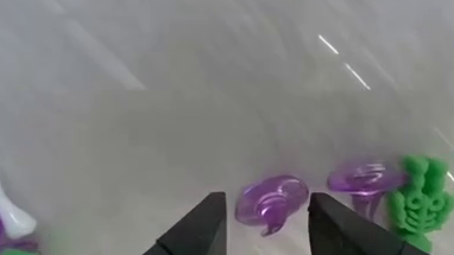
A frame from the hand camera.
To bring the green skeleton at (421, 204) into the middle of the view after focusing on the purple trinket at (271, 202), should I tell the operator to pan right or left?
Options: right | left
right
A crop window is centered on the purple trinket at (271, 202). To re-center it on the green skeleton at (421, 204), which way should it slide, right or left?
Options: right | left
right
